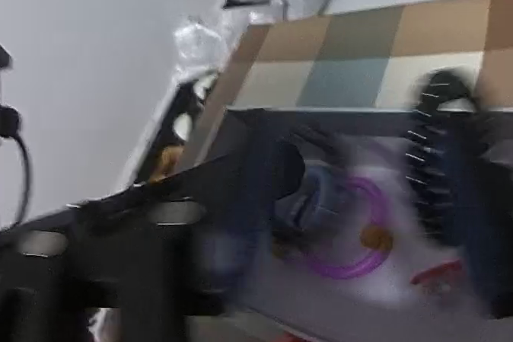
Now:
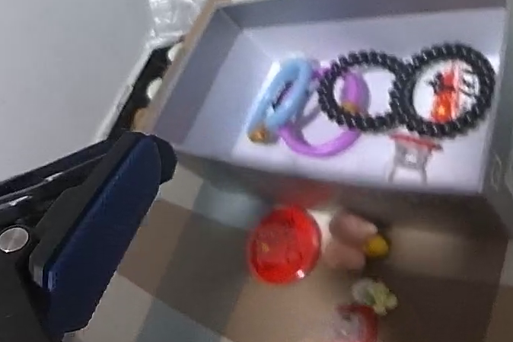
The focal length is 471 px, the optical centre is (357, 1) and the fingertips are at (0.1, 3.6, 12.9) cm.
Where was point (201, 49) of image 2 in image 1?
[216, 148]
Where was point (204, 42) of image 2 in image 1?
[218, 140]
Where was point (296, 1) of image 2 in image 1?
[313, 109]
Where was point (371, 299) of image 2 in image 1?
out of view
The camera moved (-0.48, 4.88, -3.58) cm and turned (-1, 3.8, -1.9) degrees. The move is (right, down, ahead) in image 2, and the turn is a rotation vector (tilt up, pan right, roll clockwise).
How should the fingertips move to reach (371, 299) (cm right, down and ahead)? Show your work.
In image 1: out of view, so can't triangulate
Depth by eye: about 17.5 cm
Right of the camera: about 0.6 cm
Down from the camera: about 12.9 cm
From the fingertips = (right, down, depth) - fingertips = (0.6, 12.9, 17.5) - (0.1, 3.6, 12.9) = (0.5, 9.3, 4.6) cm
If I closed now, would that point be between the fingertips? no
